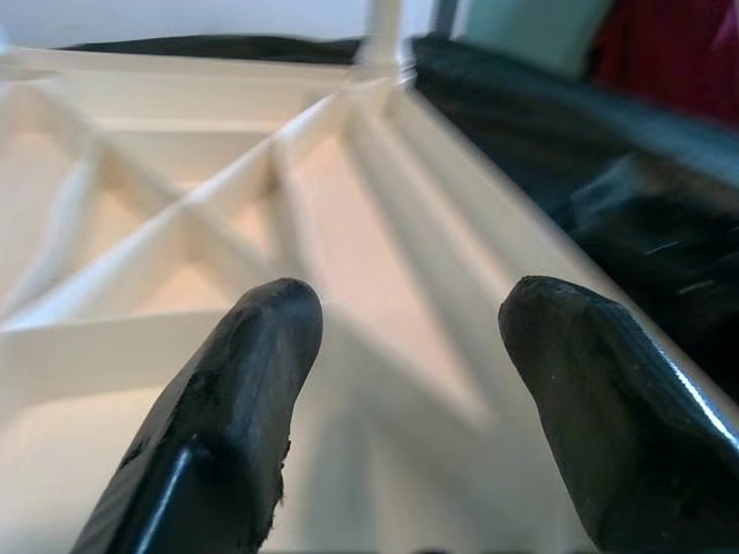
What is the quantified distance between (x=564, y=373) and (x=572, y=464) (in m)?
0.01

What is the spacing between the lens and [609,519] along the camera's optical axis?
0.06m

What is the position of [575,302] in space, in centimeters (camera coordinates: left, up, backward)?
(-3.3, -0.4, -7.6)

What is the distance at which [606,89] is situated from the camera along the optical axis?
666 mm

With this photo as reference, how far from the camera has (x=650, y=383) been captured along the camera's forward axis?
2.38 inches

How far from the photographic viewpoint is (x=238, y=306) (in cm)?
8.0

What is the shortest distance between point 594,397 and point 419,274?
10.9 cm

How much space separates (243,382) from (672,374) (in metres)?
0.06

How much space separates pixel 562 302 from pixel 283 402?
49 millimetres

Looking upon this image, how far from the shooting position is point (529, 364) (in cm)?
9.0

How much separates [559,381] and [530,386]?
1.3cm

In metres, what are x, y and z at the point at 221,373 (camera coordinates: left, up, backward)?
(0.020, -0.013, -0.062)

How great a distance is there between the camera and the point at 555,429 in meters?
0.08

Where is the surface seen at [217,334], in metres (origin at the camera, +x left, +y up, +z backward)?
(0.024, -0.008, -0.070)

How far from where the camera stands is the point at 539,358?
86 mm

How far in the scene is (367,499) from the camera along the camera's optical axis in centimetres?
11.5

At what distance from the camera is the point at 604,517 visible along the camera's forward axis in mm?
65

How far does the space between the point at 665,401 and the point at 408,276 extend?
12.0cm
